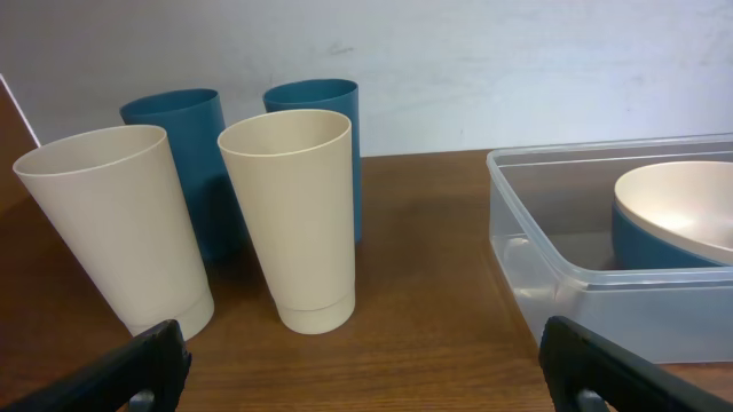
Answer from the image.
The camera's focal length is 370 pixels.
Query: Quick check: is the end effector to the left of the blue cup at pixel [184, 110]?
Result: No.
Query: To place the container at pixel [660, 309] at the horizontal centre of the image, should we move it left or right?
Result: Left.
Query: Is a 20 inches forward movement of the gripper going to overshoot the blue cup with the fingertips?
Result: Yes.
Query: For moving the blue cup to the container at pixel [660, 309], state the direction in the image: up or down.
Result: Down.
